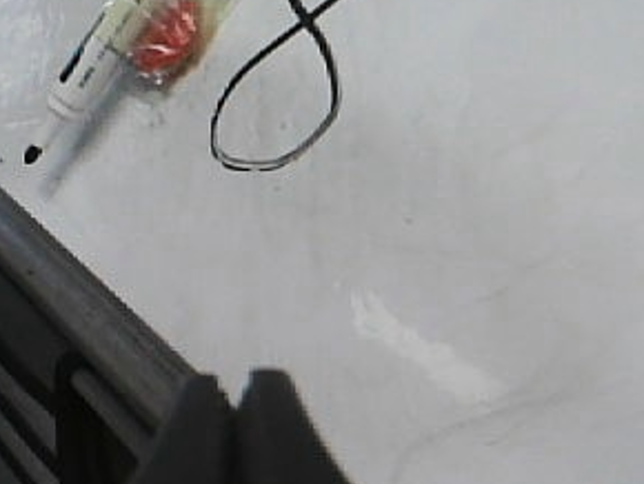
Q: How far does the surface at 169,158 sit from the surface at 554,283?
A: 141 mm
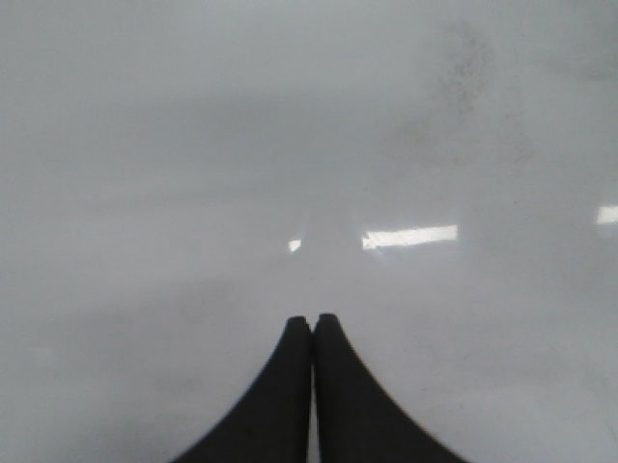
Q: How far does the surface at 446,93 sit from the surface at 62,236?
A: 152 mm
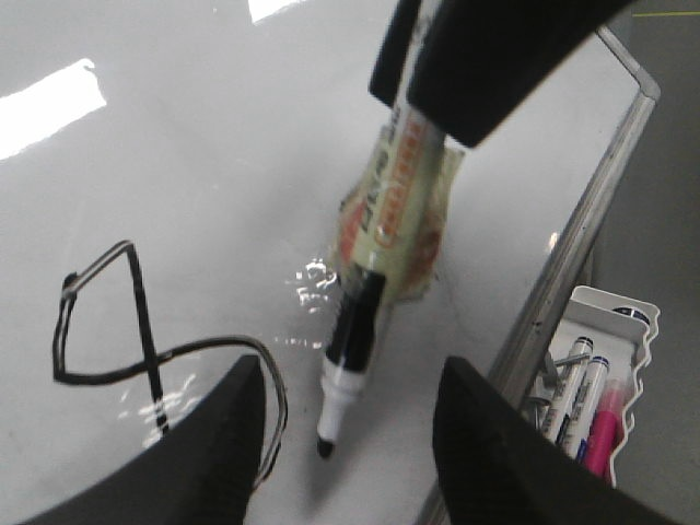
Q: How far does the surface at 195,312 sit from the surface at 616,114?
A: 382 mm
